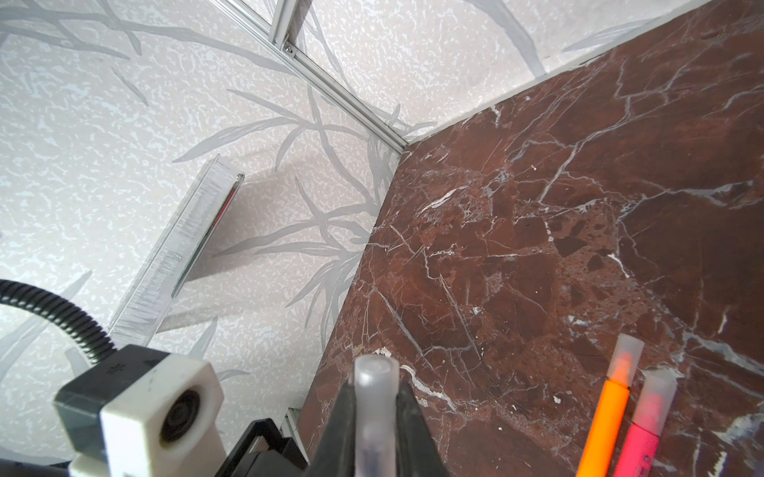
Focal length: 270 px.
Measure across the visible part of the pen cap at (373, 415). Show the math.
Real size ≈ 1.1 cm
Edge pixels: (355, 415), (395, 415)
Size in the image = 395 - 355 = 40 px
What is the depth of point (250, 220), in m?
0.624
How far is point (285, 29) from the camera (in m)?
0.562
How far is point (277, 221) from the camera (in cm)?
65.2
